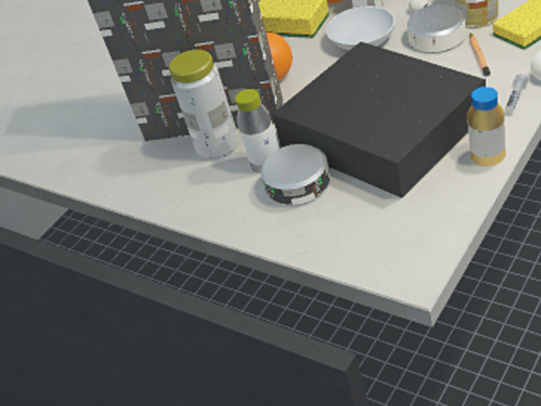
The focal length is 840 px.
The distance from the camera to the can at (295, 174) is 104.5 cm.
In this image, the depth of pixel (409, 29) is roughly 123.7 cm.
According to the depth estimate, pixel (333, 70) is 115.4 cm from the camera.
